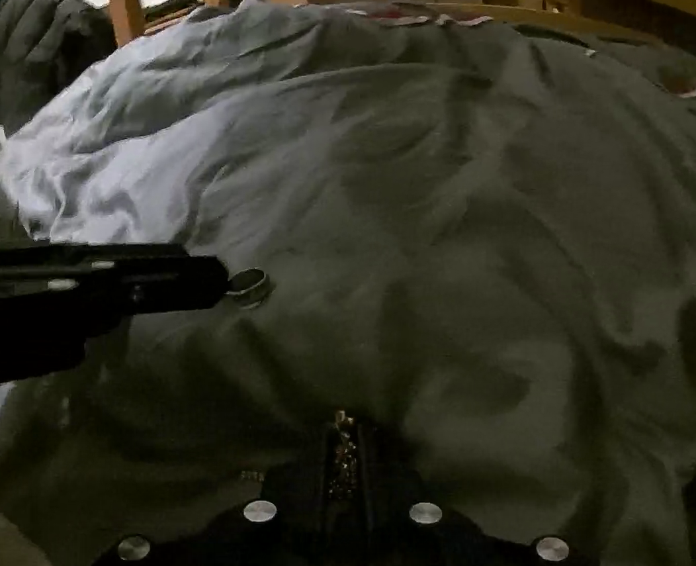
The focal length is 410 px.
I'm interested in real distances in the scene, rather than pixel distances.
Pixel [524, 212] and pixel [36, 199] sit about three hundred sixty-six millimetres from each other.
Pixel [452, 51] has a depth from the camera of three hundred twenty-nine millimetres.
Pixel [524, 212] is at a depth of one hundred fifty-nine millimetres.
